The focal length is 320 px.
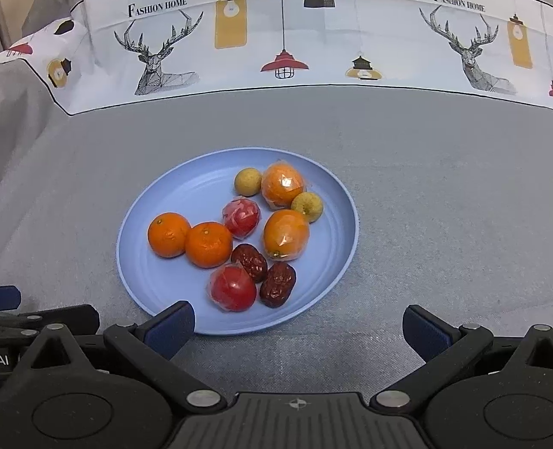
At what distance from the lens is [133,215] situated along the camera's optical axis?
274mm

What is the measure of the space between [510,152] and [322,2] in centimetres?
42.3

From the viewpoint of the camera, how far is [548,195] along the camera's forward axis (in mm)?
286

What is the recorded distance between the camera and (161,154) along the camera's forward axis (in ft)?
1.25

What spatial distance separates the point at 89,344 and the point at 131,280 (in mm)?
160

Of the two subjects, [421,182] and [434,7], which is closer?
[421,182]

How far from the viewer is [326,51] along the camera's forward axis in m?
0.52

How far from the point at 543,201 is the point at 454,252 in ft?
0.55

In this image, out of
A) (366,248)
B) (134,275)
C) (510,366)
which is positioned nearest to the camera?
(510,366)

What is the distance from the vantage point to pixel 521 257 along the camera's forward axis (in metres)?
0.23

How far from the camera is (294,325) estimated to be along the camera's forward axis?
219mm

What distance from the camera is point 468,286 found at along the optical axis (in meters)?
0.22

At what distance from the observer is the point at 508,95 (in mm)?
469

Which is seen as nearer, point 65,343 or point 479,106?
point 65,343

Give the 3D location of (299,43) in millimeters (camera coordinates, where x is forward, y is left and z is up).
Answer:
(521, -37, 332)

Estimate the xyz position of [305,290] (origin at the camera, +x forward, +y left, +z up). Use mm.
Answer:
(231, -20, -48)

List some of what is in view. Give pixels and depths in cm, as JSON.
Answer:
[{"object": "grey cloth", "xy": [474, 222], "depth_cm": 26.8}, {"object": "light blue plate", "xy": [173, 196], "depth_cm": 30.9}]

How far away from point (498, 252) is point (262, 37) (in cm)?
52.1
